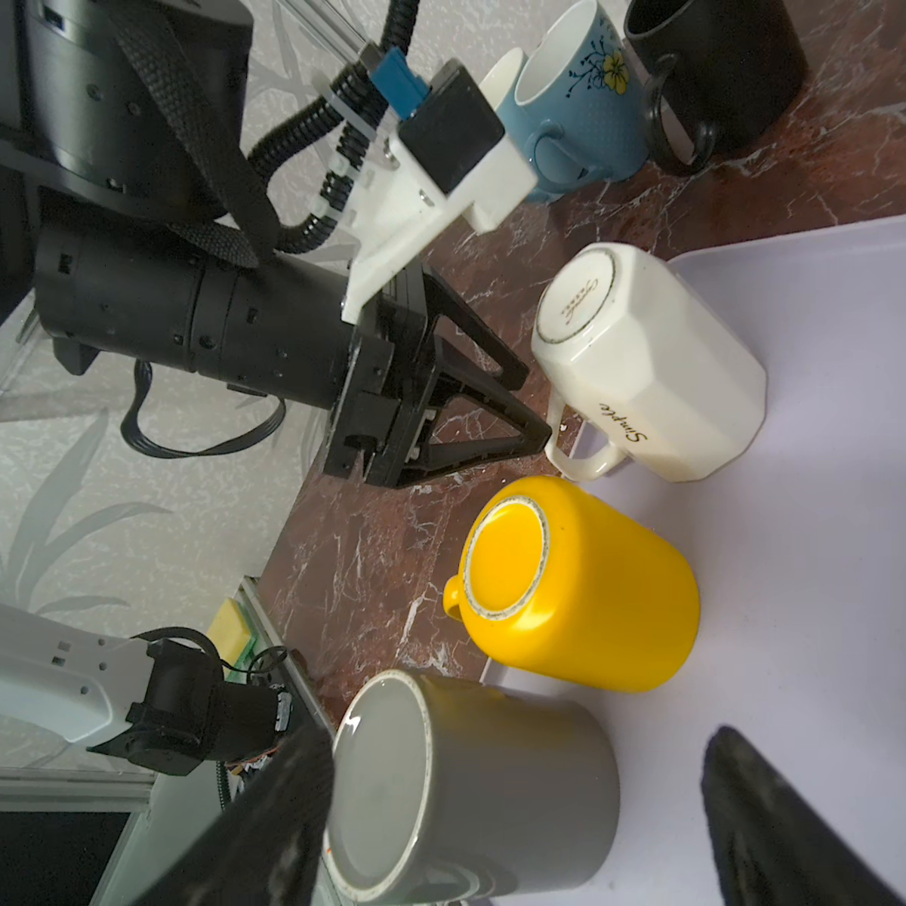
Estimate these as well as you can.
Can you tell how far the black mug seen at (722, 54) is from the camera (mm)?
308
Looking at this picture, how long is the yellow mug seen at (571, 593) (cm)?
12
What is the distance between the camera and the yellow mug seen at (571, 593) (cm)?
20
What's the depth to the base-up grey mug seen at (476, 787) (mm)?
192
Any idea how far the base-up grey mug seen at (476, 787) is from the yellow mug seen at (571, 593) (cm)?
8
